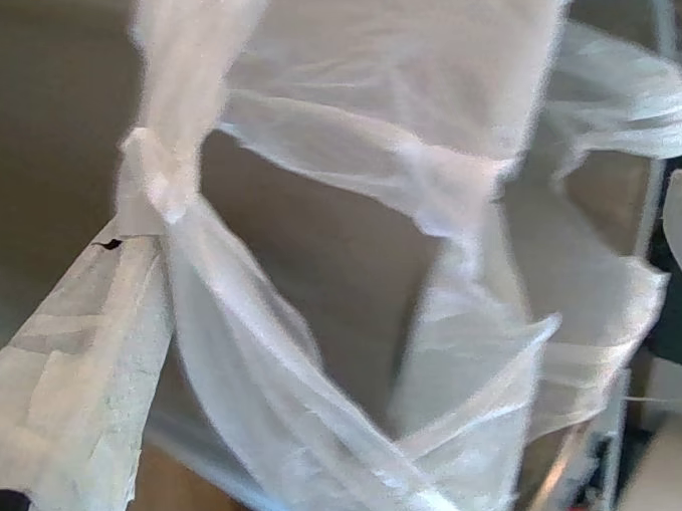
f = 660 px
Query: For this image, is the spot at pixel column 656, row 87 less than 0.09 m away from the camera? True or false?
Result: false
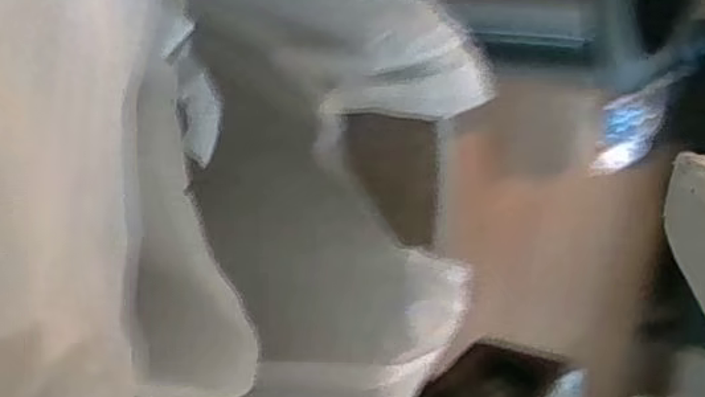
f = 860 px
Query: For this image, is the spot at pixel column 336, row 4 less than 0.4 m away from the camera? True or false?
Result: true
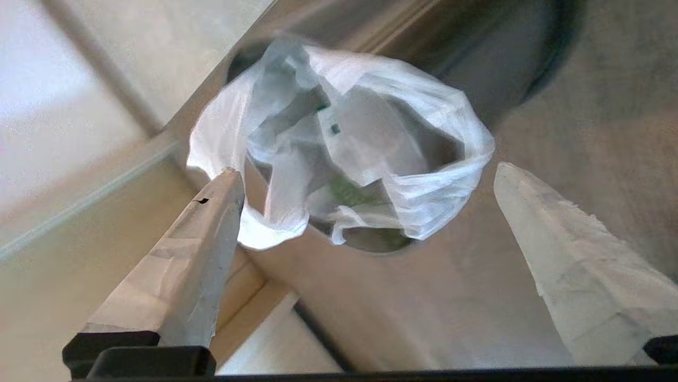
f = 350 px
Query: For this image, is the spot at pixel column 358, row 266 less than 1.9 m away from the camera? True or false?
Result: true
